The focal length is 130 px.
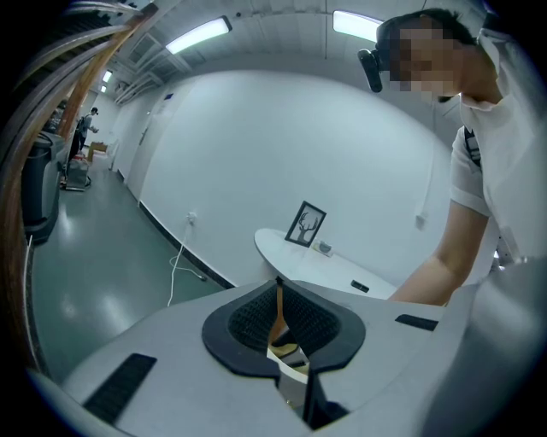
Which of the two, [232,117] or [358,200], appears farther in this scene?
[232,117]

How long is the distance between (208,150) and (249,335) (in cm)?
139.7

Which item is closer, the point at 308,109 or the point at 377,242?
the point at 377,242

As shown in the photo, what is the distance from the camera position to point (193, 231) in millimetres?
1105

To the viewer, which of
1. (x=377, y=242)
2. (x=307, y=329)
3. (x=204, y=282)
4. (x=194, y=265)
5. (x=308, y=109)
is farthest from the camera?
(x=194, y=265)

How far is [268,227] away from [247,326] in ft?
2.881

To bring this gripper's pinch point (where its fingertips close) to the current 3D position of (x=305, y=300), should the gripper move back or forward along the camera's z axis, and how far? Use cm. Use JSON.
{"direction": "back", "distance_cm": 3.5}

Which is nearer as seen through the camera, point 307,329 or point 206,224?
point 307,329

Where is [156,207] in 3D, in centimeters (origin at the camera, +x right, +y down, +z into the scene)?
(-148.5, -12.2, 125.5)

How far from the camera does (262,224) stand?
0.951 metres

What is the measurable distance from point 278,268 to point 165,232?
156.5 centimetres

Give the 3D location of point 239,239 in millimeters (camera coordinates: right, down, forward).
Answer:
(-295, 173, 991)

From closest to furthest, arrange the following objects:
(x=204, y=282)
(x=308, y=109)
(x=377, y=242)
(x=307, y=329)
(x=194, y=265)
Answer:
(x=307, y=329) → (x=377, y=242) → (x=308, y=109) → (x=204, y=282) → (x=194, y=265)

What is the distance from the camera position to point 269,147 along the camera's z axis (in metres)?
0.943

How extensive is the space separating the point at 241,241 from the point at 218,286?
49.3cm

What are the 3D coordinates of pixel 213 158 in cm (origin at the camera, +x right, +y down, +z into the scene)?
(-58.7, -54.8, 105.7)

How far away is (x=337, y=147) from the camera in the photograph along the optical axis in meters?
0.832

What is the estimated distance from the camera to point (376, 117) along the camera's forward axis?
74.7 centimetres

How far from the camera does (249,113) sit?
98.7 centimetres

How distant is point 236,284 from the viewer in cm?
99.8

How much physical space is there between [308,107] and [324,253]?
1.144m

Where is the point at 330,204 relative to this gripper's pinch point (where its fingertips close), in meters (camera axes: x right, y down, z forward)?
(0.358, -0.145, 0.739)

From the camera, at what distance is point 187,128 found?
1.156m

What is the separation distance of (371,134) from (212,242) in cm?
159.0

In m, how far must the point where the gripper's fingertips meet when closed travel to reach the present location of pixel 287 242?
0.473

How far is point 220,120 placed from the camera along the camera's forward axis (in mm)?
1057

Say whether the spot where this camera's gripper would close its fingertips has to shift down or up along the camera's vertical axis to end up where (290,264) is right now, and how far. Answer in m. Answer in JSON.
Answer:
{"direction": "down", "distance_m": 0.085}
